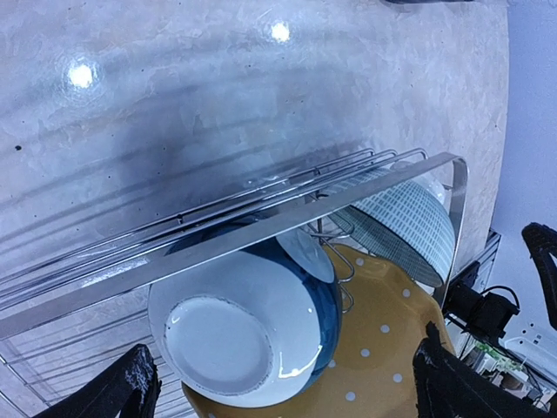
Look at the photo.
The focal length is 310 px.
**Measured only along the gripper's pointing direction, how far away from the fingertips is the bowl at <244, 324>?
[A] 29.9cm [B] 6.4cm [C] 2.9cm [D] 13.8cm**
C

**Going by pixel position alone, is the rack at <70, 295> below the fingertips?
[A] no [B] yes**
A

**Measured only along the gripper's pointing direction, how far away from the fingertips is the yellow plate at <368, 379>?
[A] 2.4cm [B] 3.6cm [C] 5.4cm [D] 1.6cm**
C

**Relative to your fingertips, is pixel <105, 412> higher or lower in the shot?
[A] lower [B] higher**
A

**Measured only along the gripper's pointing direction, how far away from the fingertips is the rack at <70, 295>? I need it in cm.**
1.6cm.

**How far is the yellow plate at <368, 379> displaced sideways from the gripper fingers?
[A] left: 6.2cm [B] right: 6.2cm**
B

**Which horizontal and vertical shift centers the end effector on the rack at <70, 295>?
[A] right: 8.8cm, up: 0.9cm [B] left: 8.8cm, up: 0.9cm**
B

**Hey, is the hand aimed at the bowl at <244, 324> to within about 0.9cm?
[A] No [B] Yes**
A

